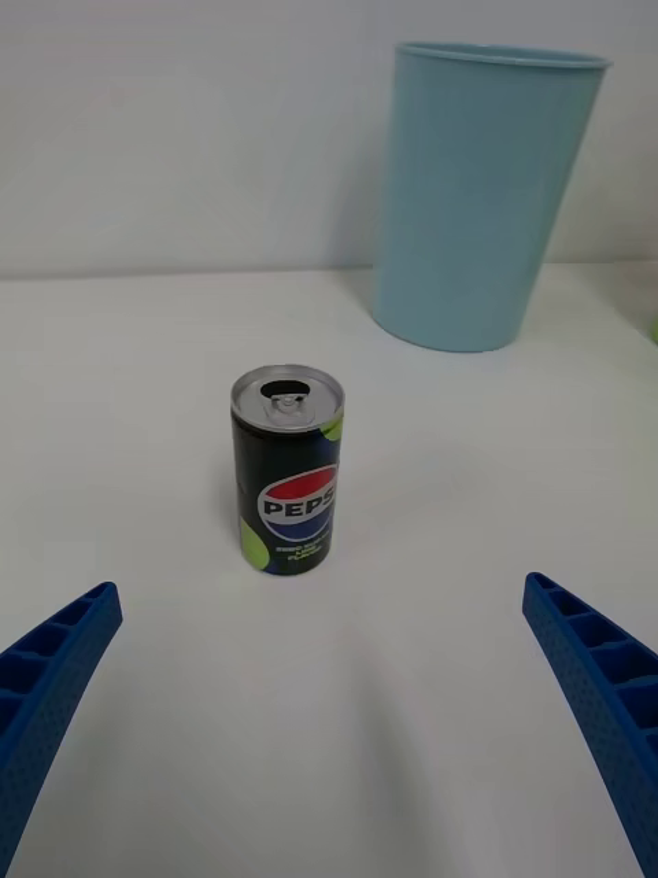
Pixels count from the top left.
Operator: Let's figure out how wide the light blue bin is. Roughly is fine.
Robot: roughly 14 centimetres
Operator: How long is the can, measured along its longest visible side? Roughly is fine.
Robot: Roughly 11 centimetres at its longest.
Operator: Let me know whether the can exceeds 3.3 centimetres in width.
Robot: Yes.
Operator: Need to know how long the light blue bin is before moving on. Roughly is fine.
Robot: Approximately 26 centimetres.
